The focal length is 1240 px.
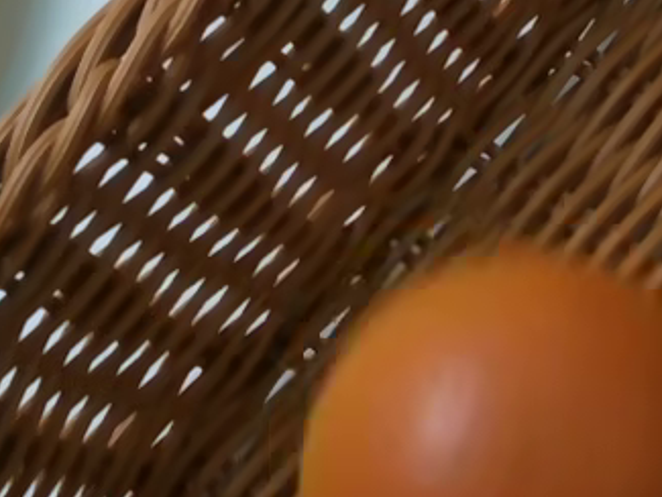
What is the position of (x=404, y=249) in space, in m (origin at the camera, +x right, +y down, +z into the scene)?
(0.013, 0.000, 0.220)

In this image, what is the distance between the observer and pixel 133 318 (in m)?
0.198

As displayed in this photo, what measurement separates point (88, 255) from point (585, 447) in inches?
3.10

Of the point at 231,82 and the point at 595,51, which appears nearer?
the point at 231,82

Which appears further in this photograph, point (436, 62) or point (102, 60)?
point (436, 62)

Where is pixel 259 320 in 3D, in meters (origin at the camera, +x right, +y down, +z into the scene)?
(-0.012, 0.013, 0.216)

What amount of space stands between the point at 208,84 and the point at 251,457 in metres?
0.068

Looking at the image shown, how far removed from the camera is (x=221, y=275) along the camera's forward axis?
0.205m

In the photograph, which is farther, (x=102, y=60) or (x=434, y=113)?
(x=434, y=113)

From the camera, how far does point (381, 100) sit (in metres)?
0.208

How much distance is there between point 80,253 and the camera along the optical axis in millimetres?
185

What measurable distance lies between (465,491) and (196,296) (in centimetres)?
6.7

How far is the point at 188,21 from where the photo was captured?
177 mm

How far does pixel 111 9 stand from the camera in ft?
0.587

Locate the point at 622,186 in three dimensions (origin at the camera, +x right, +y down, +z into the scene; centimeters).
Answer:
(5.1, -1.1, 21.4)

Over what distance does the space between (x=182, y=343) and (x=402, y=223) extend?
0.145 ft

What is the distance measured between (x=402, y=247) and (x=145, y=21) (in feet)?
0.217

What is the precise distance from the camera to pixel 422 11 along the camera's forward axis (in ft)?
0.669

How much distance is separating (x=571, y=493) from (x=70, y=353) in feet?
0.273

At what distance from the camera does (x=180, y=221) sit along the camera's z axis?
0.194m

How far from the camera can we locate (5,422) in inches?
7.55
